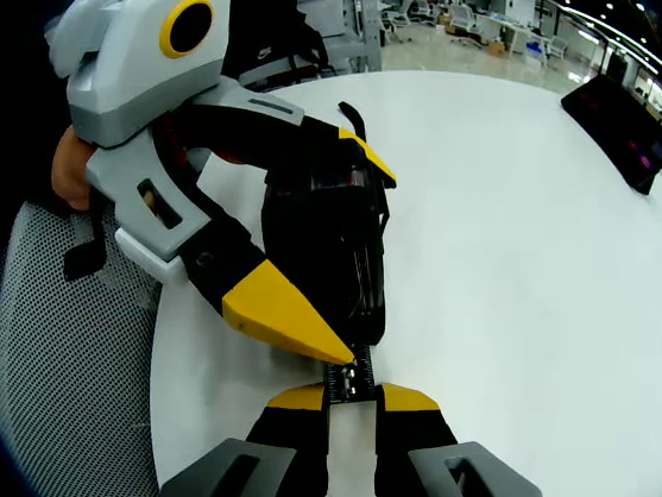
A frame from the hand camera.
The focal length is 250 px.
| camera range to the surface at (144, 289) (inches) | 7.3 |
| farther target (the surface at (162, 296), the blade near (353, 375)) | surface at (162, 296) |
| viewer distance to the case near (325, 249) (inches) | 3.7 |
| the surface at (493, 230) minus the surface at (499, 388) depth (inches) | 2.1 |
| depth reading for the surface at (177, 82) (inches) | 3.5 |
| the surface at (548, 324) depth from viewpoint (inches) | 4.5 |
